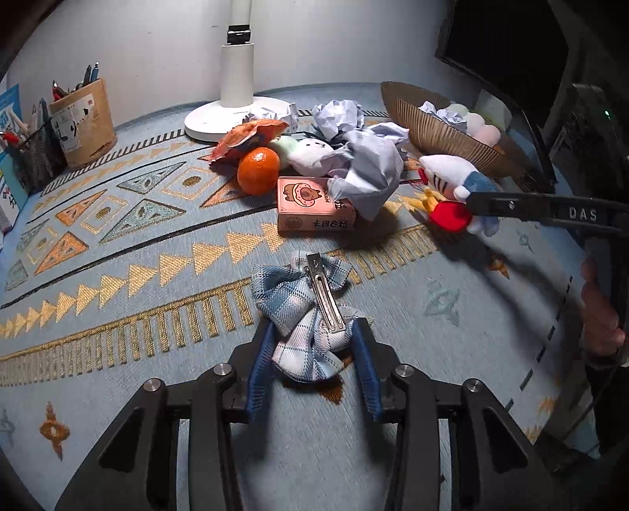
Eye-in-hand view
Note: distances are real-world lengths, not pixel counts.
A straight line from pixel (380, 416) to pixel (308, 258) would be 0.095m long.
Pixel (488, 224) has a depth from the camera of 0.154m.
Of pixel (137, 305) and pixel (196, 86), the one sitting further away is pixel (196, 86).
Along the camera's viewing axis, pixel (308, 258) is 0.139m out.
